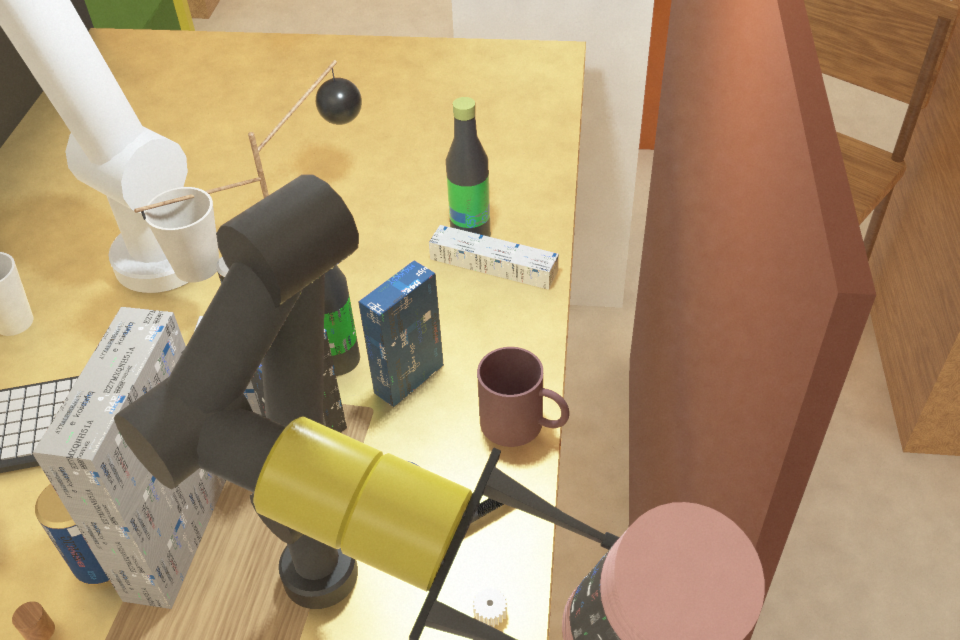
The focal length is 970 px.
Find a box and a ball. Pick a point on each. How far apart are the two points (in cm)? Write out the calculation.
Box: at (109, 477), depth: about 88.5 cm
Ball: at (338, 101), depth: about 135.0 cm
Gap across the image: about 46.8 cm
Depth gap = 135.0 - 88.5 = 46.5 cm
Distance = sqrt(gap across the image^2 + depth gap^2) = sqrt(46.8^2 + 46.5^2) = 66.0 cm
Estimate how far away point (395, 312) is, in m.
1.131
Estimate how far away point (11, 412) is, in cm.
122.2
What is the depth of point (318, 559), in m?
1.000
